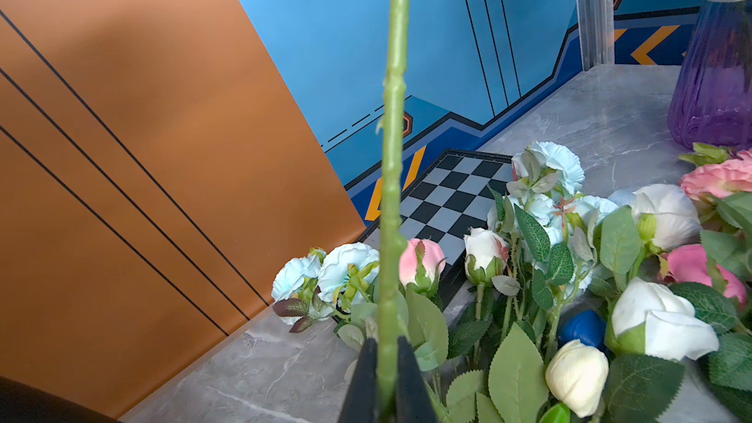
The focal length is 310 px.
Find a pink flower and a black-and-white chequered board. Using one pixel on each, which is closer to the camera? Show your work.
Pink flower: pixel (718, 180), depth: about 26.8 cm
Black-and-white chequered board: pixel (448, 199), depth: about 44.1 cm
Comparison: 26.8 < 44.1
Closer to the camera: pink flower
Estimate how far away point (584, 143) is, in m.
0.472
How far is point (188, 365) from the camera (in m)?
0.466
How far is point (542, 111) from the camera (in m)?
0.587
